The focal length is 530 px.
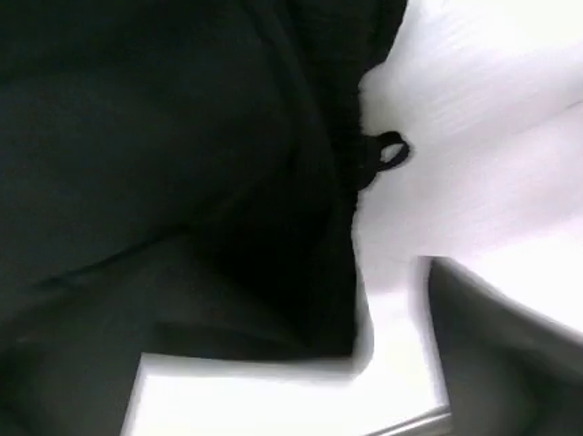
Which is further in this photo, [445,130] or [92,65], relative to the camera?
[445,130]

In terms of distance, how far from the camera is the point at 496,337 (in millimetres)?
90

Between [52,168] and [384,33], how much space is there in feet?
0.498

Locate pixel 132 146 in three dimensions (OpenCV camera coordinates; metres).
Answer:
(-0.068, -0.030, 0.228)

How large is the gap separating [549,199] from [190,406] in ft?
0.804

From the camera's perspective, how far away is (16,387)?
0.081m

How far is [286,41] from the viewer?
0.650ft

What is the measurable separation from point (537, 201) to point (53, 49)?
22.5 cm

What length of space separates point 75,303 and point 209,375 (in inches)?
8.98

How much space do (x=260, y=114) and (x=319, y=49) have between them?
0.036 m

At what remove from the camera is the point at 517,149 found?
0.793 feet

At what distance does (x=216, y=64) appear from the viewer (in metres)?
0.208

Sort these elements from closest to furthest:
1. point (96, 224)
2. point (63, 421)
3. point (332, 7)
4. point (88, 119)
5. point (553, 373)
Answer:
point (553, 373) → point (63, 421) → point (332, 7) → point (88, 119) → point (96, 224)

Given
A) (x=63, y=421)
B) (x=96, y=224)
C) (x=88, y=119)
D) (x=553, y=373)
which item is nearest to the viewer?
(x=553, y=373)

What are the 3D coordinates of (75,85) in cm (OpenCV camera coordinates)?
(-8.6, -5.3, 21.3)

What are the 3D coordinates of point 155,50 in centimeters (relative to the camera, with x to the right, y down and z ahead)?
(-5.2, -6.5, 20.5)

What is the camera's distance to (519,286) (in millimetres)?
283

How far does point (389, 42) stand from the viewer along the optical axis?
0.681 ft

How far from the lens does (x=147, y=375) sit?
0.327 meters

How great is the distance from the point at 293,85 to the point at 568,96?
12.3 cm

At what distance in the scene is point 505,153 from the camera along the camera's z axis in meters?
0.243

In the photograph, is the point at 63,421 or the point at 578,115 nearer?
the point at 63,421

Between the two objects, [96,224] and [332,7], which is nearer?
[332,7]
